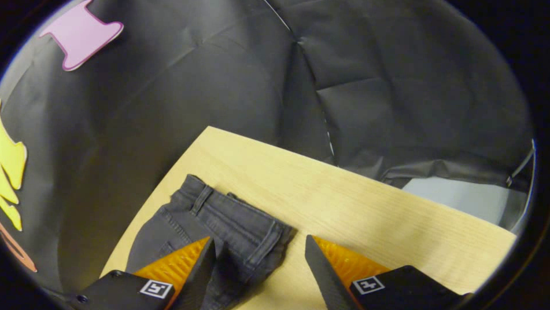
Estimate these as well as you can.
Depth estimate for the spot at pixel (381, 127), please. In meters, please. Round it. 0.60 m
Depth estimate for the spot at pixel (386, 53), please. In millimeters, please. 372 mm
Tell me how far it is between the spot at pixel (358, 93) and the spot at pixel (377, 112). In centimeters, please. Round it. 11 cm
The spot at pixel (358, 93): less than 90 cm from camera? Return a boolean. true
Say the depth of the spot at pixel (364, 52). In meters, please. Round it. 0.40 m
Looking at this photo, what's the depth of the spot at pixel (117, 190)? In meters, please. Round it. 0.32 m
